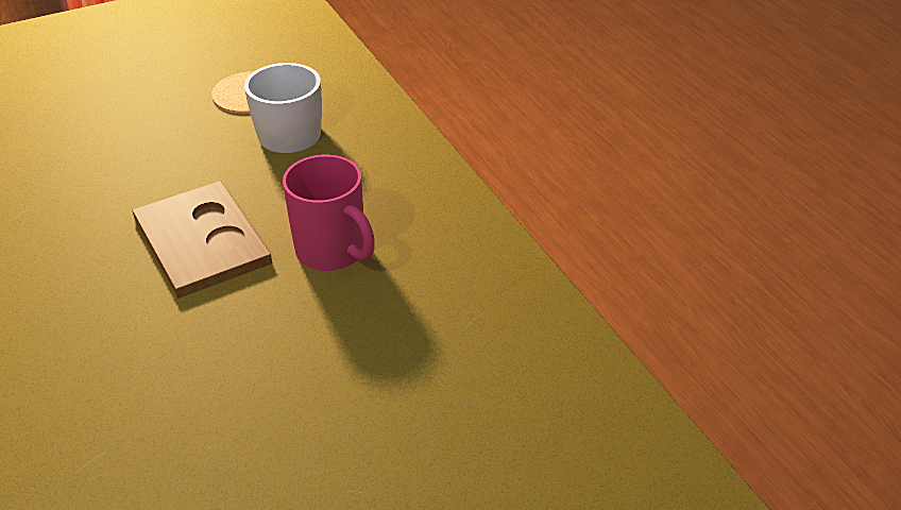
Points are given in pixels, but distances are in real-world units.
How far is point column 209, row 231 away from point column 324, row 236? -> 5 inches
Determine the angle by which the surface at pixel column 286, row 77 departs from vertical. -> 2°
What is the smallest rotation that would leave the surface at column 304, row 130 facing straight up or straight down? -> 84°
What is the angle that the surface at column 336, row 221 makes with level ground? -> 89°
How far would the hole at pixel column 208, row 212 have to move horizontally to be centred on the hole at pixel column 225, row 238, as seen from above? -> 2 inches
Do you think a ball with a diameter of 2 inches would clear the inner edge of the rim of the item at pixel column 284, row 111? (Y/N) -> Y
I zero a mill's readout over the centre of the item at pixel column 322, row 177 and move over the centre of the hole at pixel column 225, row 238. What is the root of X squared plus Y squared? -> 4 inches
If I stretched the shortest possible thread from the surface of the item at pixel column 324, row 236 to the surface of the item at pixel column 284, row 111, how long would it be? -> 5 inches
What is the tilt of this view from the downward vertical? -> 48°
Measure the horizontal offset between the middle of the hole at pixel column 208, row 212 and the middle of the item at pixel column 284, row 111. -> 6 inches
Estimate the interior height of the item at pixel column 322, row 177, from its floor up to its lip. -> 3 inches
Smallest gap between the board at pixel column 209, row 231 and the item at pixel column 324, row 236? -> 1 inch
